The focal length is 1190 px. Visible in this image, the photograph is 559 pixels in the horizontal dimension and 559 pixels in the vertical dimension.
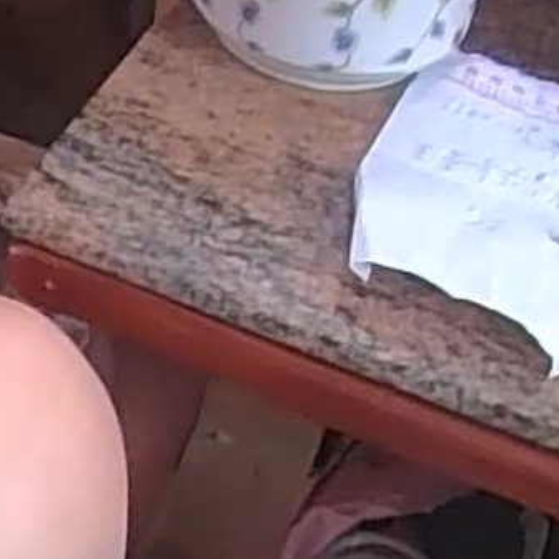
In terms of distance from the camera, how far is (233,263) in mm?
524

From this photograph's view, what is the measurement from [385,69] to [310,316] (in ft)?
0.517

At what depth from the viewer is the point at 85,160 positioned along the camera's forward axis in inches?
21.99

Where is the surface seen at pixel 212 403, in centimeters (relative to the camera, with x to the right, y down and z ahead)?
(-3.9, 7.1, 69.2)

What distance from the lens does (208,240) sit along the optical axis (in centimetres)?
53.2

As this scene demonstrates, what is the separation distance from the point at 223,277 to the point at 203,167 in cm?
7.3

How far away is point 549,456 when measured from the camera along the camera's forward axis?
501 mm

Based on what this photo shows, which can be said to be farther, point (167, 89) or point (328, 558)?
point (328, 558)

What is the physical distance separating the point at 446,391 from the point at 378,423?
0.037 metres

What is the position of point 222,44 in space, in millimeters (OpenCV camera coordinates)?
(-30, -123, 614)

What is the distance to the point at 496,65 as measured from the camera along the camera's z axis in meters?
0.650

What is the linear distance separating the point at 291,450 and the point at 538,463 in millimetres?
211

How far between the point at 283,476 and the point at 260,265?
22.0cm

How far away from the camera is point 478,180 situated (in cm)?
58.5

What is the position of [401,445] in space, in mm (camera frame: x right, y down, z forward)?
(52, 70, 527)

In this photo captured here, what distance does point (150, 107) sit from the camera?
1.932 ft

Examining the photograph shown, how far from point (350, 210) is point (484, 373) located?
100mm

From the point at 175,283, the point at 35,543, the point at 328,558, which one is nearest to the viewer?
the point at 35,543

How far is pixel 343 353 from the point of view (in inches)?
19.92

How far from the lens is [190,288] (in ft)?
1.681

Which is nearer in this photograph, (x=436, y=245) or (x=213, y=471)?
(x=436, y=245)

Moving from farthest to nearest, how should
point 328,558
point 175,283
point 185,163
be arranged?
point 328,558
point 185,163
point 175,283

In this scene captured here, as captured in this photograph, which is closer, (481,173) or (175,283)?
(175,283)
